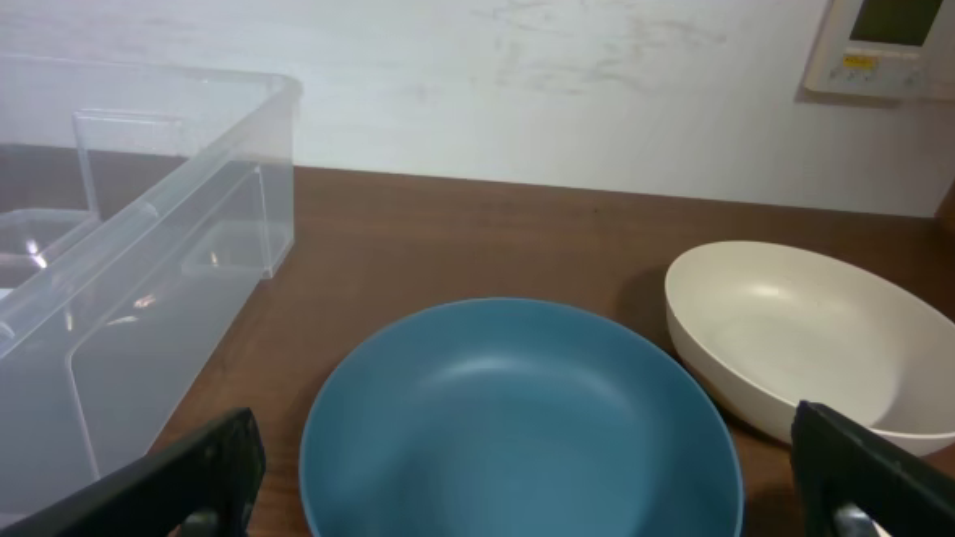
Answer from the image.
Query: How far do the fingertips need to slide left or right to match up with the blue bowl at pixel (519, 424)? Report lengths in mm. Roughly is fine.
Result: 2 right
Query: how far sideways is the container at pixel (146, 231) from the tool tip
Report lengths in mm. Roughly is fine.
Result: 166 left
